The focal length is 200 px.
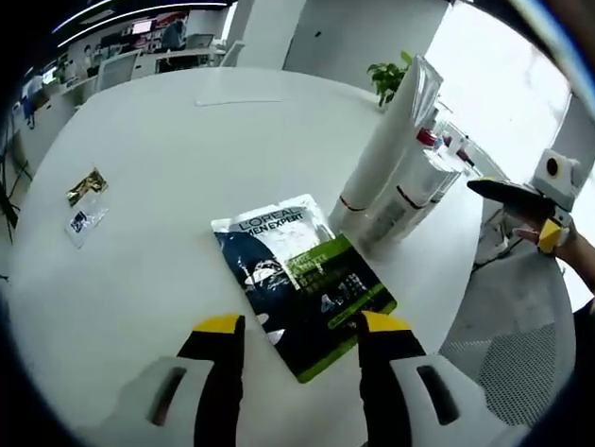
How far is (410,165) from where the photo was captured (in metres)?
0.146

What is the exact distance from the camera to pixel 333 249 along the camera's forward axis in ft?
0.631

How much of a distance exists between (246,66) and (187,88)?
8.282 ft

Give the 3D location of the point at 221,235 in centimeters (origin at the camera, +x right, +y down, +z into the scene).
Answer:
(-6.9, 1.1, 17.2)

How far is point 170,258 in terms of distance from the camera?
14.7 cm

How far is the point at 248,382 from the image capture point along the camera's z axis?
10.6 cm

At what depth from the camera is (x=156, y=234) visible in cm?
15.5

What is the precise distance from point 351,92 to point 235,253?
112.8cm

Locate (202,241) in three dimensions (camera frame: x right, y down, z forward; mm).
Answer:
(-86, 16, 166)

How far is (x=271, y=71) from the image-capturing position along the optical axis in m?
0.784

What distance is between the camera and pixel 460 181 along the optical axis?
542 mm

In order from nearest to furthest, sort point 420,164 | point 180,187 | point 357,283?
point 420,164 < point 357,283 < point 180,187

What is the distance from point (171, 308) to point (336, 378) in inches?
5.50

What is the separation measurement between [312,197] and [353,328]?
15.1 centimetres

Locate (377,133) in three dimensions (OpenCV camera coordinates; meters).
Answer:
(0.065, -0.073, 0.142)

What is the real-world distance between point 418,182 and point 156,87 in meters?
0.731

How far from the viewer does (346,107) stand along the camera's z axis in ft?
1.954

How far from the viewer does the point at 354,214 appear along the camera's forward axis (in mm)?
198

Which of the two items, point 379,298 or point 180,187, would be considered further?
point 180,187

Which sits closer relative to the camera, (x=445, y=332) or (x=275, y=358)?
(x=275, y=358)

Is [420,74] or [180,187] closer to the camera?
[420,74]

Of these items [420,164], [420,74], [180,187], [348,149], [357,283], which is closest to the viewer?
[420,74]

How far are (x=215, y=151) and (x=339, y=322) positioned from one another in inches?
10.11
